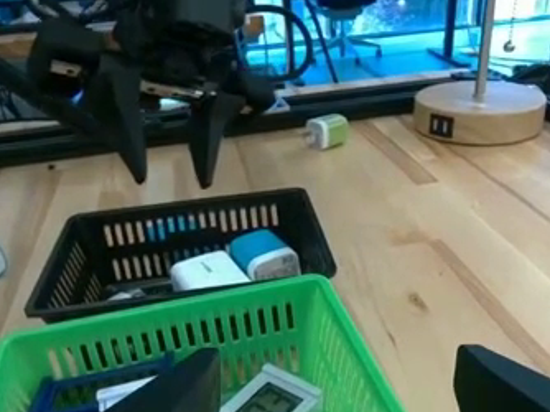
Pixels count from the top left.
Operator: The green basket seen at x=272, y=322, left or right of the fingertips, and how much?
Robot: 24 millimetres to the left to line up with the green basket.
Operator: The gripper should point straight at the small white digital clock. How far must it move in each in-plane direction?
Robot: 23 millimetres to the left and 86 millimetres down.
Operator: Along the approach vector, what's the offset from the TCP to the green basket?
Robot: I'd say 147 millimetres.
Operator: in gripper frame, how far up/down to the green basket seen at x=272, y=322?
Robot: For the arm to point straight at the green basket seen at x=272, y=322, its up/down shift in the gripper frame is 55 millimetres down.
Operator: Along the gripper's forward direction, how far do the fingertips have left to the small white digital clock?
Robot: The small white digital clock is 116 millimetres ahead.
